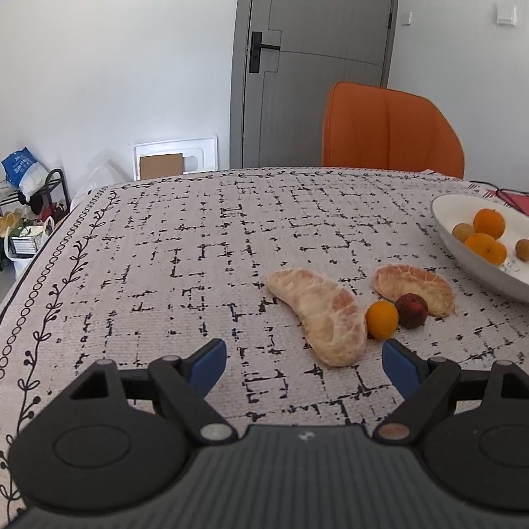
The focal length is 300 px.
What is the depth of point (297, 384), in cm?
16.5
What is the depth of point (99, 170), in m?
1.211
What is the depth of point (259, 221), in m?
0.308
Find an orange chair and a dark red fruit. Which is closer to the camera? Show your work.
Orange chair: at (390, 126), depth ≈ 76.1 cm
Dark red fruit: at (411, 310), depth ≈ 20.1 cm
Depths: 20.1 < 76.1
Closer: dark red fruit
